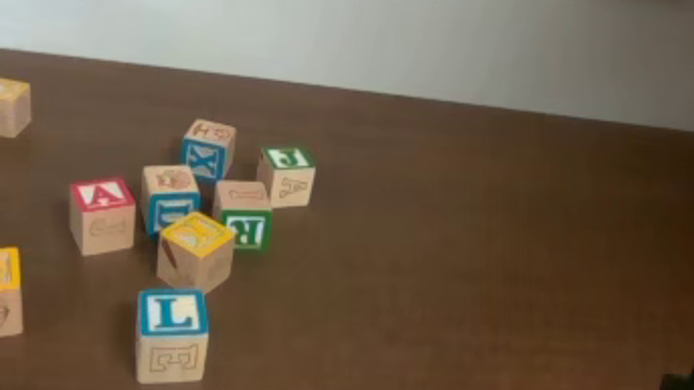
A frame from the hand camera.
Operator: depth of the spot at pixel (547, 43)
A rough figure will do.
Robot: About 0.67 m.
Operator: is the spot at pixel (83, 366) nearer to camera compared to the spot at pixel (395, 312)
Reply YES or NO.
Robot: YES.
Operator: Depth to the spot at pixel (674, 366), please. A rough figure will do.
Robot: About 0.40 m.
Operator: How far apart are the spot at pixel (83, 366) and the spot at pixel (419, 144) in real space, point to point? A rough figure will do.
Robot: About 0.35 m.
Operator: If I'm looking through this camera, how far away is the spot at pixel (535, 265)? A rough figure will do.
Robot: About 0.45 m.
Operator: The spot at pixel (419, 144) is less than 1 m from camera, true? Reply YES or NO.
Robot: YES.
Operator: Tell me the distance between the camera and the spot at pixel (397, 174). A rough figure will do.
Robot: About 0.52 m.
